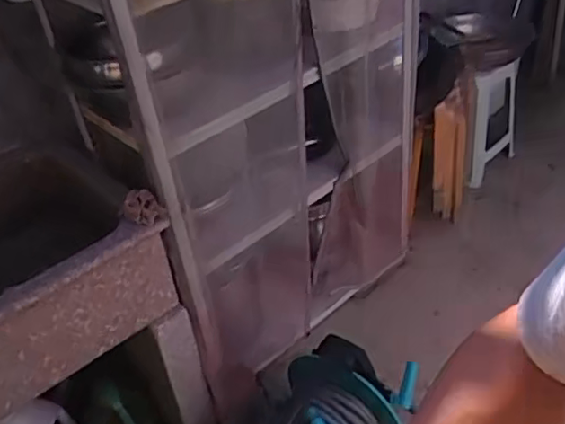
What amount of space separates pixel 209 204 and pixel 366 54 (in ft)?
1.895

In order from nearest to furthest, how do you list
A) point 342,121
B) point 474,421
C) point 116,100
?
point 474,421, point 116,100, point 342,121

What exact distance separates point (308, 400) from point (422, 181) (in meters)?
0.889

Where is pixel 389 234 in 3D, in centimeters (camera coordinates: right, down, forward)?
(33.7, 6.8, 185.4)

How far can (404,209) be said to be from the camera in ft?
6.001

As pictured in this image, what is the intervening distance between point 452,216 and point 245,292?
0.844 metres

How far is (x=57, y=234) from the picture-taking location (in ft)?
4.508

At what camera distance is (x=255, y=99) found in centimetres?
125.6

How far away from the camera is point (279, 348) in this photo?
1.503 m

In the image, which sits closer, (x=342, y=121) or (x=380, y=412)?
(x=380, y=412)

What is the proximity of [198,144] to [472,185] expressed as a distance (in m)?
1.317

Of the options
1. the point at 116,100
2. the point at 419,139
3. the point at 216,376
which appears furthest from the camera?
the point at 419,139

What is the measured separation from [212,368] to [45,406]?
373mm

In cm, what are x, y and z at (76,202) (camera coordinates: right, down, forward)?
(-47.7, -2.3, 137.2)

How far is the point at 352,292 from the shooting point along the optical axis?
1.650 m

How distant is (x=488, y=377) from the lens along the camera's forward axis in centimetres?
37.2

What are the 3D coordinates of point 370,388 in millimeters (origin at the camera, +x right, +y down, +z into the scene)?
(183, 365, 1235)

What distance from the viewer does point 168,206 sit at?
44.53 inches

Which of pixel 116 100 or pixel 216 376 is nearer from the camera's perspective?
pixel 116 100

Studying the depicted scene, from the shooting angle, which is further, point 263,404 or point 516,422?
point 263,404

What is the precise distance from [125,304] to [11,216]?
41.9 cm

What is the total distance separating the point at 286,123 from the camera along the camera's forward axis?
1371 millimetres

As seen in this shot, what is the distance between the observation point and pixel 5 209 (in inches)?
52.16
